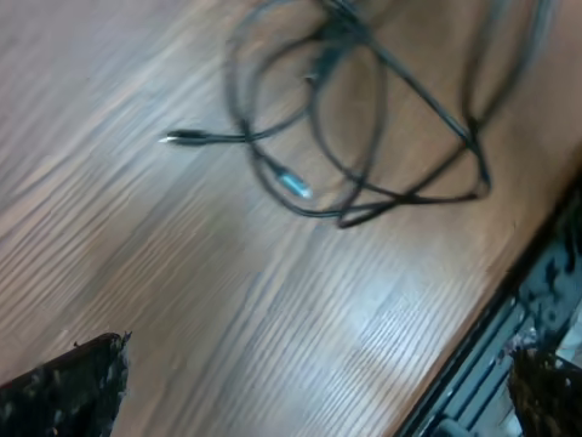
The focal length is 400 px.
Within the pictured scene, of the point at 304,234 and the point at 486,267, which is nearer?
the point at 304,234

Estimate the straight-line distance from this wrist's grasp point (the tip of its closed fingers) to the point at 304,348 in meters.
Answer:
0.254

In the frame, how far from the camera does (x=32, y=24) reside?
10.78 inches

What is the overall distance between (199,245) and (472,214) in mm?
252

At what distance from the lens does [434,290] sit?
36.3 cm

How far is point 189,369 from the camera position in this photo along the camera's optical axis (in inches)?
12.42

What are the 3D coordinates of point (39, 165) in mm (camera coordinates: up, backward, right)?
(36, -281, -170)

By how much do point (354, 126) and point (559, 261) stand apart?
0.244 m

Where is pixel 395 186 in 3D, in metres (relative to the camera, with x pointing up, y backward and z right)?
(0.029, -0.345, 0.094)

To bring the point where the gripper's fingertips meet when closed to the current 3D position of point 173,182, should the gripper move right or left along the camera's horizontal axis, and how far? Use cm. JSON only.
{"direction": "left", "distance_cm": 9.3}

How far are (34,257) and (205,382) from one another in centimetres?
15.4

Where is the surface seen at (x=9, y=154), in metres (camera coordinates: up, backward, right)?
(0.042, -0.277, -0.187)

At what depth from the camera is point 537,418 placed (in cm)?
8.0

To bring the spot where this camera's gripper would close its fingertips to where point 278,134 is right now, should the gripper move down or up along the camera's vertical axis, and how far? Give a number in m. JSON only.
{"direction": "up", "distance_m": 0.101}

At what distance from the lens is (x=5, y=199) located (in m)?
0.278

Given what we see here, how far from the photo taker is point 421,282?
1.178 ft

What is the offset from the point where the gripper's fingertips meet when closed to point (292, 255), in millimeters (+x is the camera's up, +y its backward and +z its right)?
(3, -232, -5)

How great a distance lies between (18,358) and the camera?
0.287 m

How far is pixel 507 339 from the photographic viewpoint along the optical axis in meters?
0.365

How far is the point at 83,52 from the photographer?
28.2 centimetres

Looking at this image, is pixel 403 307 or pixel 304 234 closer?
pixel 304 234

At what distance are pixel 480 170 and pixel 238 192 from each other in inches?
9.06

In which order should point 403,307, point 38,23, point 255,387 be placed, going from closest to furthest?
point 38,23
point 255,387
point 403,307

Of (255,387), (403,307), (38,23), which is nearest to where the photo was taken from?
(38,23)

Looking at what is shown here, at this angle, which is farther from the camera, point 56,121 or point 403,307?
point 403,307

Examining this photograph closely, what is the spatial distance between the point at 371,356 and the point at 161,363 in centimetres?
17.8

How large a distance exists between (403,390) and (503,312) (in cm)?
12.2
